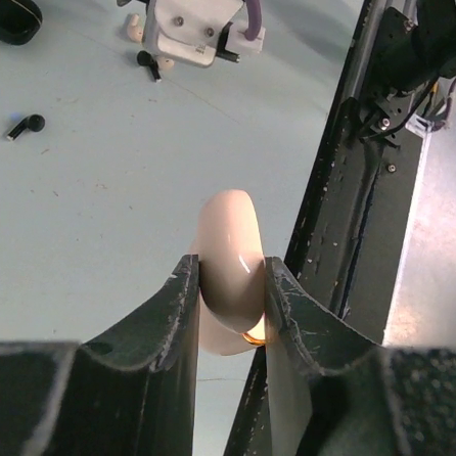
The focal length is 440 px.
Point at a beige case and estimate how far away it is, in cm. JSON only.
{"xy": [229, 226], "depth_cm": 14.6}
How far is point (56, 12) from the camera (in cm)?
40.1
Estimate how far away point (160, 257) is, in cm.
39.2
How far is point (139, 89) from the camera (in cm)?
41.9
